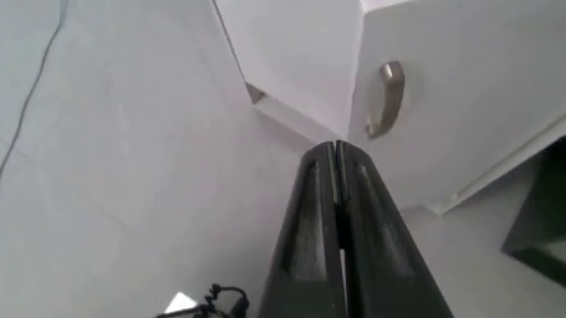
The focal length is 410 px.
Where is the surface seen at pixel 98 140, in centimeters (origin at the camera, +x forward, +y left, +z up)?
(122.7, 53.8, 5.1)

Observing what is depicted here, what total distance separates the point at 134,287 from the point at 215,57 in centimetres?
68.4

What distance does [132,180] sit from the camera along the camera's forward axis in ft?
3.83

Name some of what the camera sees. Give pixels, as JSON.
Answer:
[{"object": "handle", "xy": [392, 101]}]

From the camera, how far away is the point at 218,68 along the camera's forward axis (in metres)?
1.22

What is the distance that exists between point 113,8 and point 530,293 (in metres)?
1.45

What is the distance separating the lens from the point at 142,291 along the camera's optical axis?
1067 millimetres

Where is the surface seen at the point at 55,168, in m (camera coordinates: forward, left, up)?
(1.231, 0.667, -0.029)

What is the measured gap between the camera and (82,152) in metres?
1.23

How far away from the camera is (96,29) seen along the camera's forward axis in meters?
1.35

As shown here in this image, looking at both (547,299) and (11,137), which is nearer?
(547,299)

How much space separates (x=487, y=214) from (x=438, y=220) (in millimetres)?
119

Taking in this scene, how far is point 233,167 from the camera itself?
111.8cm

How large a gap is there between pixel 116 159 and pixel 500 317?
1.09 meters

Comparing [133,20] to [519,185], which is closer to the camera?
[519,185]

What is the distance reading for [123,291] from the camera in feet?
3.54

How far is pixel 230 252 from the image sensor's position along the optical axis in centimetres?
104.9
